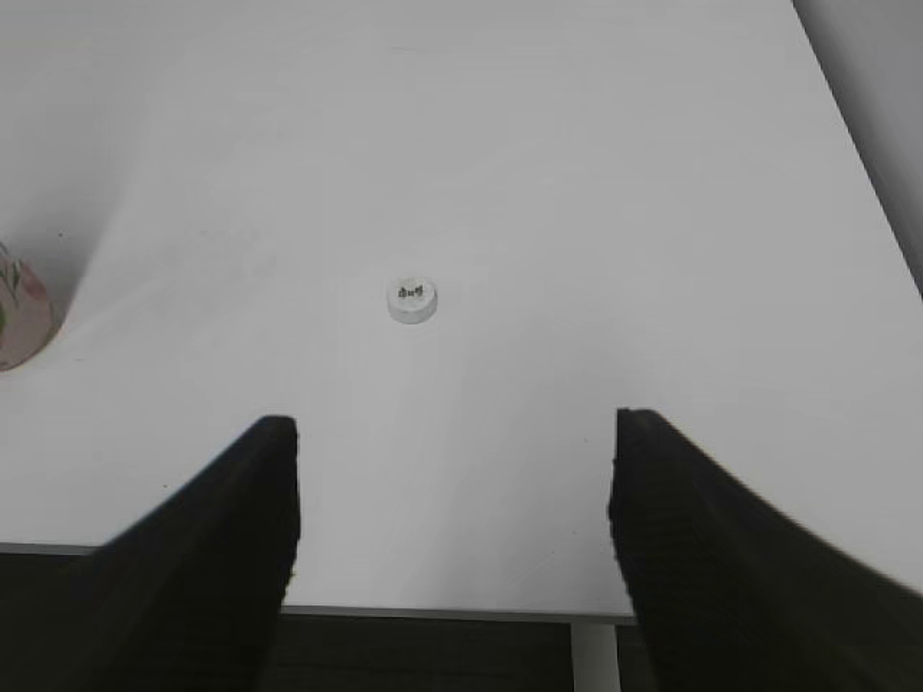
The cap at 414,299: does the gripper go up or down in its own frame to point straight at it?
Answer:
down
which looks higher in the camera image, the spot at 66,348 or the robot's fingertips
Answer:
the spot at 66,348
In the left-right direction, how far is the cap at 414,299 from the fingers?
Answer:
left 0.021 meters
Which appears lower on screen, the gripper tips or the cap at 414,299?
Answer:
the gripper tips
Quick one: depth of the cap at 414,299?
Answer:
~0.418 meters
